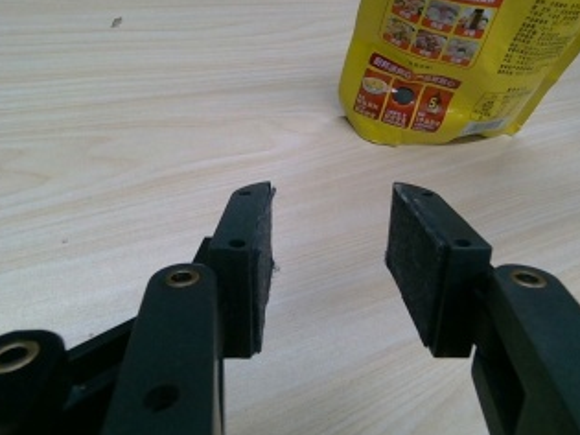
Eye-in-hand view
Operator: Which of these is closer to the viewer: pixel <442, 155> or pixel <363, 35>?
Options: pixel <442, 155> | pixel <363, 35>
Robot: pixel <363, 35>
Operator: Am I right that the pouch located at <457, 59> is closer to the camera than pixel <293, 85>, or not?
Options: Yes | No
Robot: Yes
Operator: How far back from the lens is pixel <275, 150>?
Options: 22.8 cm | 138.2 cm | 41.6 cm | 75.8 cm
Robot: 22.8 cm
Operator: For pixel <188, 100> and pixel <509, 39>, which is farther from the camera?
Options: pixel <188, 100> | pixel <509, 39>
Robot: pixel <188, 100>
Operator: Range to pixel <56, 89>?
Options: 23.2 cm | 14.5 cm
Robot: 23.2 cm
